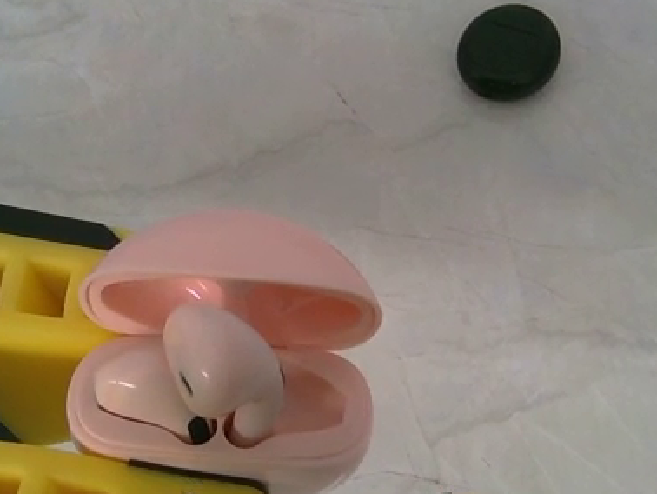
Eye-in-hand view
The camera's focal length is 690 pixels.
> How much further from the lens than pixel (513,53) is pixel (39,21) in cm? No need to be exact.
11 cm
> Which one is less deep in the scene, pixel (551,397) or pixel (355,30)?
Pixel (551,397)
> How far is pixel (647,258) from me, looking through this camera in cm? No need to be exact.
31 cm
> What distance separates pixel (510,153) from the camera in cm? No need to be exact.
34 cm
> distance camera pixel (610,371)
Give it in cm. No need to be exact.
30 cm
